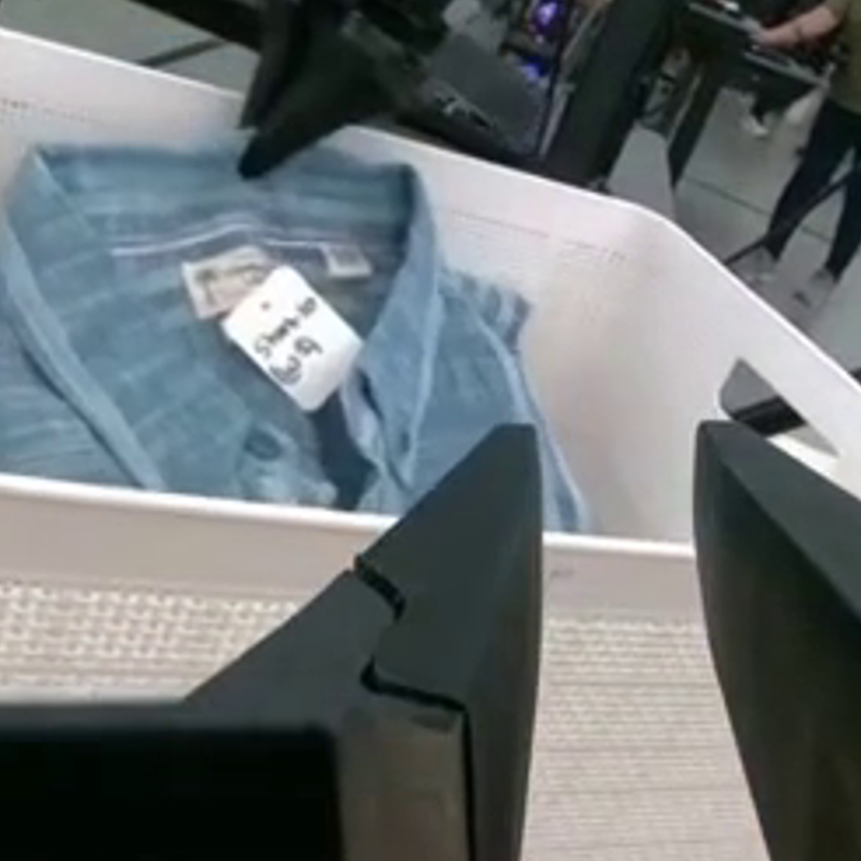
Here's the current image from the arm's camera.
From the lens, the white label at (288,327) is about 43.5 cm away.
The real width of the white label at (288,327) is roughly 4.9 cm.
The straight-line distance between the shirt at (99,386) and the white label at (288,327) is 8.3 cm.
